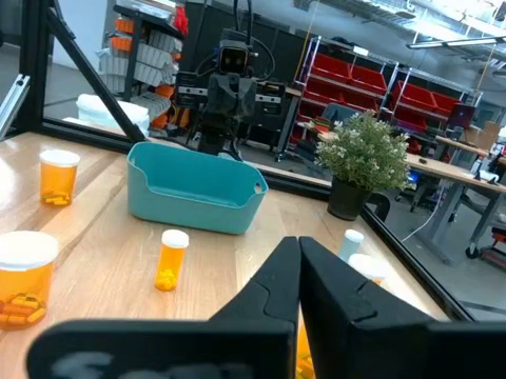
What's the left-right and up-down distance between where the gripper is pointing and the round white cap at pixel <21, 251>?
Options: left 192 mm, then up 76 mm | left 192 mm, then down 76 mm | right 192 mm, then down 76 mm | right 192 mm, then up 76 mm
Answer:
left 192 mm, then down 76 mm
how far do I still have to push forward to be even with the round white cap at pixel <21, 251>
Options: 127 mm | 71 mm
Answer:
127 mm
